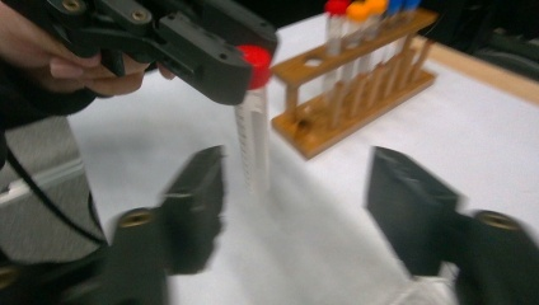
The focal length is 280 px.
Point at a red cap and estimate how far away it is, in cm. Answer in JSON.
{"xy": [257, 56], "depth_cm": 12.0}
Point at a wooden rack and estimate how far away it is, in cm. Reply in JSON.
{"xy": [317, 122], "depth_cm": 32.2}
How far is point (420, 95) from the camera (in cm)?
37.5
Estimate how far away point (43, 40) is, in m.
0.14
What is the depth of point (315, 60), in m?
0.29
